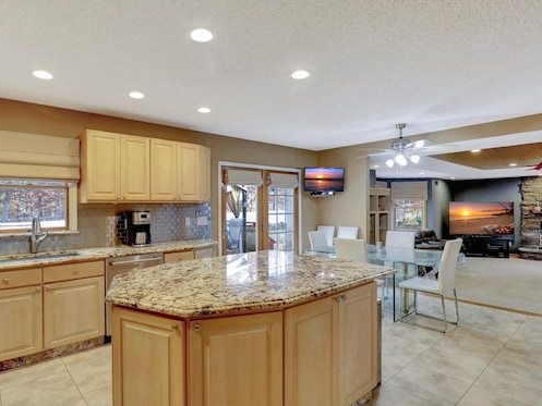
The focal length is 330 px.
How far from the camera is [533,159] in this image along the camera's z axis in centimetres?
700

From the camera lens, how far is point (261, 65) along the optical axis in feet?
8.14

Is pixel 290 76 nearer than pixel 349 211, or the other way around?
pixel 290 76

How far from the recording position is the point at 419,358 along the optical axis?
298cm

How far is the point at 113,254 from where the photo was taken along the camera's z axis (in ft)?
10.2

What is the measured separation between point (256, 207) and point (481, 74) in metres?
3.41

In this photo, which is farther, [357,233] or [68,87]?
[357,233]

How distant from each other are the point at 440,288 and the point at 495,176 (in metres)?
7.63

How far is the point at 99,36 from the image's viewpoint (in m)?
1.97

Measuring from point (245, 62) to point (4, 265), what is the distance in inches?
99.9

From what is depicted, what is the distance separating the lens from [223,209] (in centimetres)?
485

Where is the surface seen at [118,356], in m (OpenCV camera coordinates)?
(-0.78, 0.79, 1.60)

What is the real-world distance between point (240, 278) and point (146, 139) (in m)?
2.36

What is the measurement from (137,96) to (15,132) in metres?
1.26

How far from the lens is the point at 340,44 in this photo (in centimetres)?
218

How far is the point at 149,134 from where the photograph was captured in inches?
158

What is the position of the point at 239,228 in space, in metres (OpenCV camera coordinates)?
(-0.51, 0.40, 5.10)

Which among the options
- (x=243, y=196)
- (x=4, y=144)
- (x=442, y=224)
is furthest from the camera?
(x=442, y=224)

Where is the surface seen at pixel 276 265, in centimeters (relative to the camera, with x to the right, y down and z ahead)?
(3, 47, 246)

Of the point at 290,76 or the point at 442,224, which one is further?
the point at 442,224

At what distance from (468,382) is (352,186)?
3.59m

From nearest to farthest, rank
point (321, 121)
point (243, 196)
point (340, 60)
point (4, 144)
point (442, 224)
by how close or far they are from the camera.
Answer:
1. point (340, 60)
2. point (4, 144)
3. point (321, 121)
4. point (243, 196)
5. point (442, 224)

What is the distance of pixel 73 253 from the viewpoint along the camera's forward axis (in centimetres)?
315
